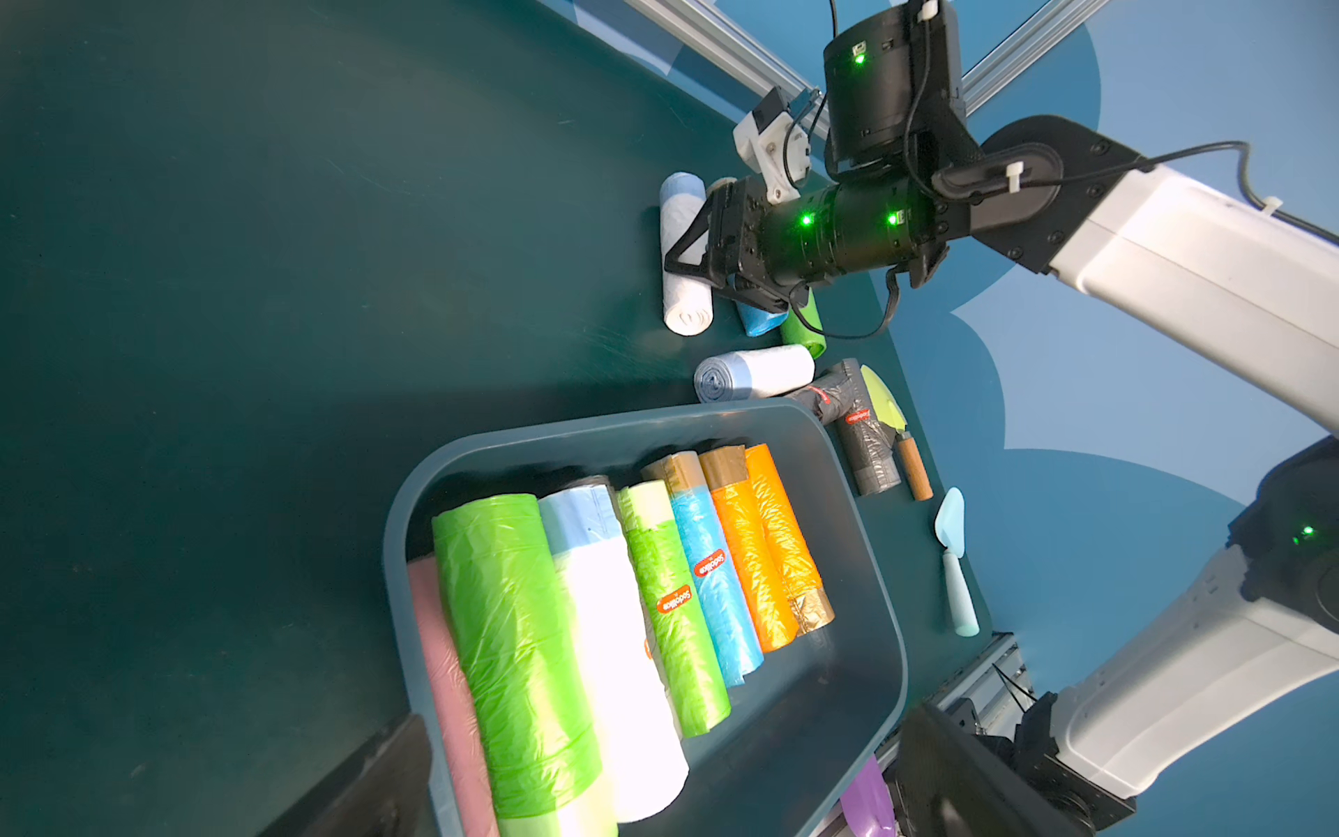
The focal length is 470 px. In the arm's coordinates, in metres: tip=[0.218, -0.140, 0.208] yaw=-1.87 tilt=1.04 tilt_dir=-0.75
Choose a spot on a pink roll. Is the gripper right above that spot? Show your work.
Pink roll: pixel (445, 674)
Spot straight below the gripper: (473, 700)
Offset right in the picture ≈ -0.007 m
Offset up in the picture ≈ 0.009 m
Picture right, in the arm's axes = (cos(yaw), sin(yaw)) = (cos(-1.87), sin(-1.87)) = (-0.295, -0.956)
Picture up, in the arm's axes = (-sin(yaw), cos(yaw)) = (0.956, -0.295)
Move = offset right * picture right + offset up * picture up = -0.007 * (-0.295, -0.956) + 0.009 * (0.956, -0.295) = (0.011, 0.004) m
New position = tip + move = (0.218, -0.140) + (0.011, 0.004) = (0.229, -0.136) m
Length of the move = sqrt(0.011^2 + 0.004^2) = 0.012 m
Lined up (within 0.02 m)? 0.012 < 0.02, so yes
